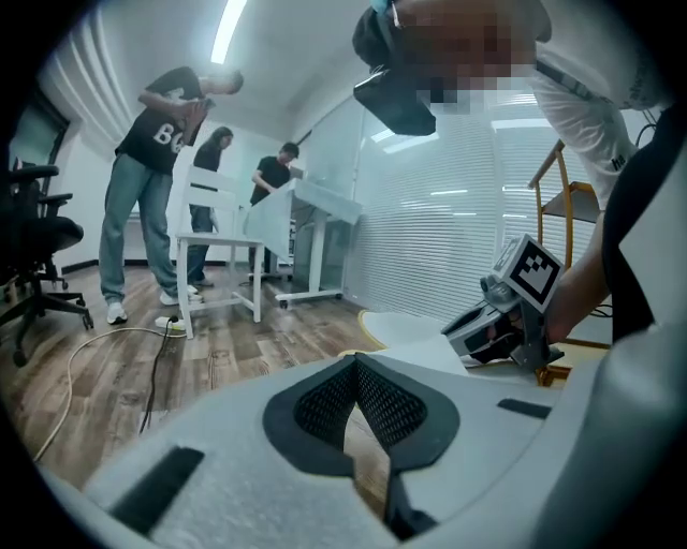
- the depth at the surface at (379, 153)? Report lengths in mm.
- 1136 mm.
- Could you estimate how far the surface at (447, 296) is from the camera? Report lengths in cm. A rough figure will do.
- 83 cm.
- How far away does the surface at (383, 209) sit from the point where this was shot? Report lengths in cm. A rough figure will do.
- 113 cm.
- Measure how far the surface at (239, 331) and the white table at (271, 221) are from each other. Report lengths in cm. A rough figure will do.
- 73 cm.
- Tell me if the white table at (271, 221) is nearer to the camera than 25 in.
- No.
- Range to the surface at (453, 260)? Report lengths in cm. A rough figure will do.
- 80 cm.
